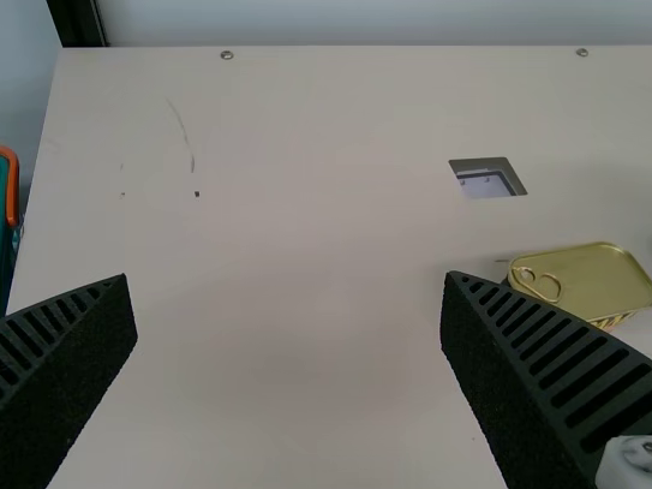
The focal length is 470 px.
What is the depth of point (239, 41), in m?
0.54
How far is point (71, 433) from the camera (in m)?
0.10
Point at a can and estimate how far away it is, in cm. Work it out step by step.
Location: (588, 281)
Opposite edges: (535, 253), (651, 306)
Apparent size = sqrt((651 - 535)**2 + (306 - 253)**2) = 128 px
Real size ~ 7.9 cm
Depth = focal length * real size / apparent size = 470 * 7.9 / 128 = 29.0 cm
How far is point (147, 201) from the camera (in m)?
0.37
